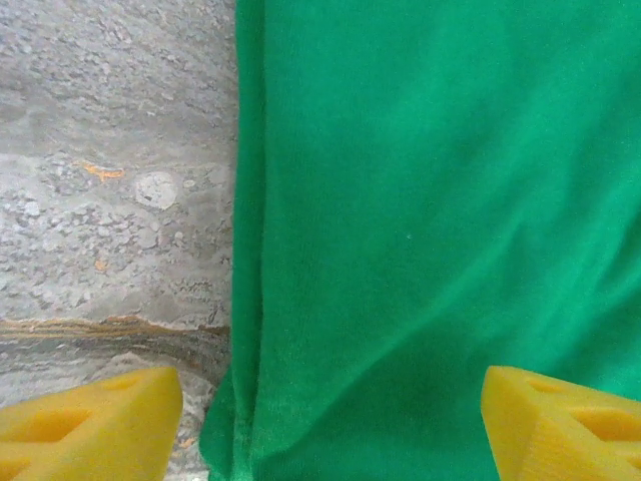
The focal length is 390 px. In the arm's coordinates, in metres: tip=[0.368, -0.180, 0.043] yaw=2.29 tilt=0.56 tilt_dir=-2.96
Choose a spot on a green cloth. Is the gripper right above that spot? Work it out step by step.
Green cloth: pixel (437, 217)
Going straight down, the gripper lands at: (306, 361)
Gap right in the picture ≈ 0.045 m
Gap up in the picture ≈ 0.044 m
Picture right, in the arm's axes = (cos(yaw), sin(yaw)) = (cos(2.29), sin(2.29)) = (-0.659, 0.752)
Picture up, in the arm's axes = (-sin(yaw), cos(yaw)) = (-0.752, -0.659)
Move = gap right × picture right + gap up × picture up = 0.045 × (-0.659, 0.752) + 0.044 × (-0.752, -0.659) = (-0.063, 0.005) m
Goal = tip + move = (0.368, -0.180) + (-0.063, 0.005) = (0.305, -0.175) m
Length of the move = √((-0.063)² + 0.005²) = 0.063 m
Lined up (within 0.02 m)? 0.063 ≥ 0.02, so no
